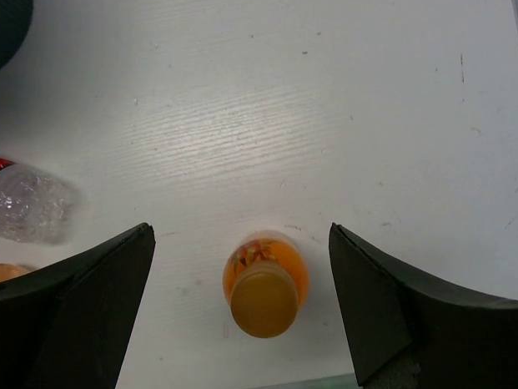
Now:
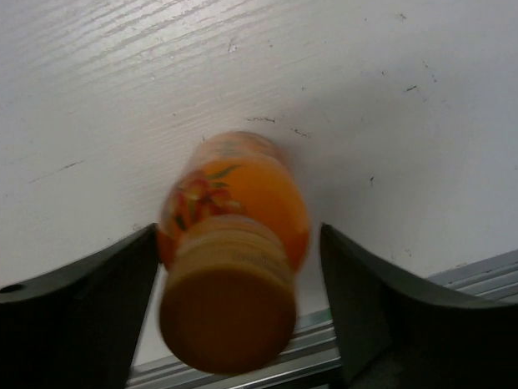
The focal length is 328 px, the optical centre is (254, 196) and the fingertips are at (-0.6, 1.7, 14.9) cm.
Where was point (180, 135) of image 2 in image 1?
[241, 228]
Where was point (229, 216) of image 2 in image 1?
[270, 261]
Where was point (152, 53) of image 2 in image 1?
[237, 179]
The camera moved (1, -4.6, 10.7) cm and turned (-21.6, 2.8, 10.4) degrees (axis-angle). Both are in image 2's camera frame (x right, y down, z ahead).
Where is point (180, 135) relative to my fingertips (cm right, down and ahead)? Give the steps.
Same point in image 1: (241, 228)
Lens distortion: small
With the camera's turn undone = (241, 228) rotated by (21.6, -2.8, -10.4) degrees = (219, 106)
Disparity in x = 219 − 180 = 39 px
Pixels from centre = 219 − 254 = -35 px
Depth = (focal length × move right − pixels from centre × move ahead) / disparity = (328 × 1 − (-35) × 10.7) / 39 = (328 − (-374.5)) / 39 = 702.5 / 39 = 18.0 cm
Right of the camera = (x − centre x) × depth / focal length = (180 − 254) × 18.0 / 328 = -4.1 cm
Down from the camera = (y − centre y) × depth / focal length = (135 − 196) × 18.0 / 328 = -3.3 cm
From the fingertips = (right, down, depth) − fingertips = (-4.1, -3.3, 18.0) − (-0.6, 1.7, 14.9) = (-3.5, -5.0, 3.1) cm
Between the fingers? no
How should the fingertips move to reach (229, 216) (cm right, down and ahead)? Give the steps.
Same point in image 1: (270, 261)
Lens distortion: small
With the camera's turn undone = (270, 261) rotated by (21.6, -2.8, -10.4) degrees = (254, 134)
Disparity in y = 134 − 216 = -82 px
Pixels from centre = 134 − 196 = -62 px
Depth = (focal length × move down − pixels from centre × move ahead) / disparity = (328 × (-4.6) − (-62) × 10.7) / (-82) = (-1508.8 − (-663.4)) / (-82) = -845.4 / (-82) = 10.3 cm
Right of the camera = (x − centre x) × depth / focal length = (229 − 254) × 10.3 / 328 = -0.8 cm
Down from the camera = (y − centre y) × depth / focal length = (216 − 196) × 10.3 / 328 = 0.6 cm
From the fingertips = (right, down, depth) − fingertips = (-0.8, 0.6, 10.3) − (-0.6, 1.7, 14.9) = (-0.2, -1.1, -4.6) cm
Between the fingers? no
